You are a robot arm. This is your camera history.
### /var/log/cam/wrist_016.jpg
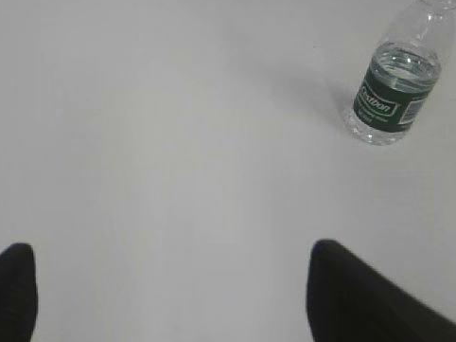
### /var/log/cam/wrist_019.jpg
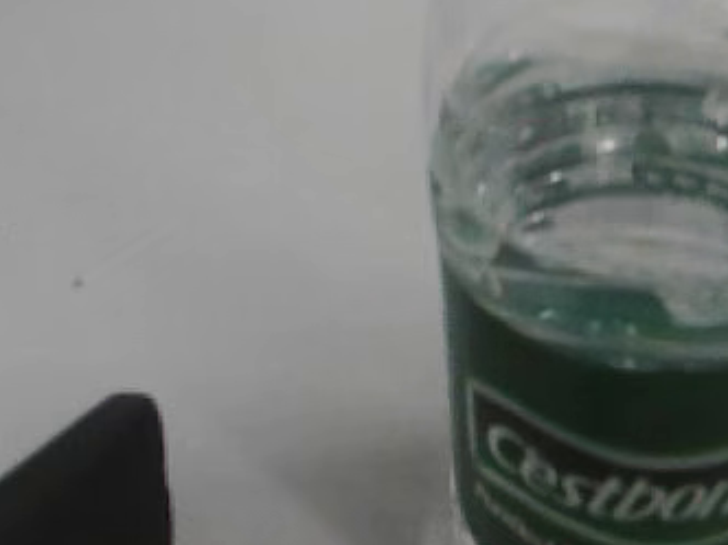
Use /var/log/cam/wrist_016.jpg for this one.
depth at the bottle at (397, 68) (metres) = 0.42
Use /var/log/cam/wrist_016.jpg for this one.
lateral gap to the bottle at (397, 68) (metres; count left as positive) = -0.21
